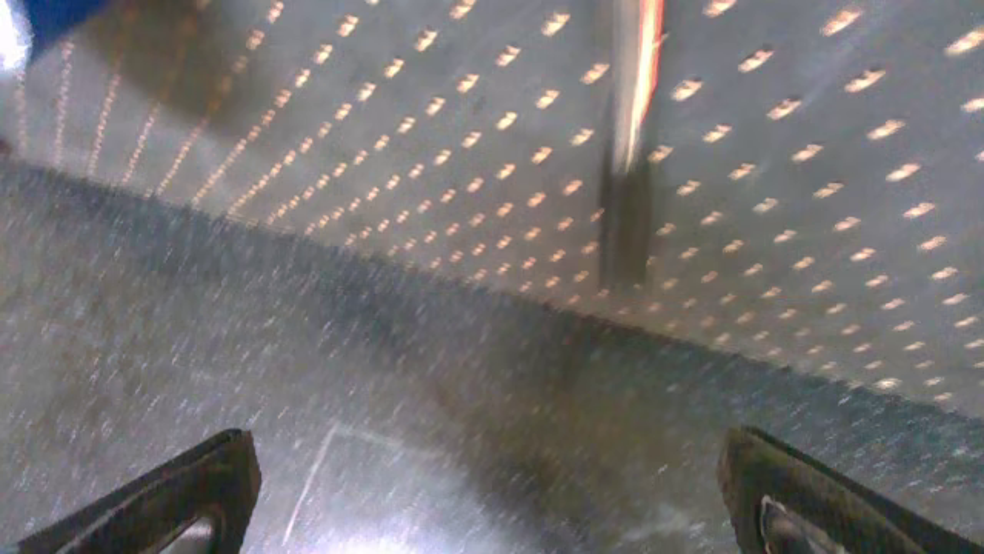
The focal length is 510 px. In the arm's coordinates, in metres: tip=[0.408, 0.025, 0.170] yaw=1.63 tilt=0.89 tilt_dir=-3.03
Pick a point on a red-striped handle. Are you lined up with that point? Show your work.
Red-striped handle: pixel (629, 154)
Going straight down, the gripper lands at: (508, 471)
Gap right in the image ≈ 0.039 m
Gap up in the image ≈ 0.090 m
Image right, in the arm's axes = (cos(yaw), sin(yaw)) = (cos(1.63), sin(1.63)) = (-0.059, 0.998)
Image up, in the arm's axes = (-sin(yaw), cos(yaw)) = (-0.998, -0.059)
Move = gap right × image right + gap up × image up = 0.039 × (-0.059, 0.998) + 0.090 × (-0.998, -0.059) = (-0.092, 0.034) m
Target = tip + move = (0.408, 0.025) + (-0.092, 0.034) = (0.316, 0.059) m
Length of the move = √((-0.092)² + 0.034²) = 0.098 m
Lined up (within 0.02 m)? 0.098 ≥ 0.02, so no
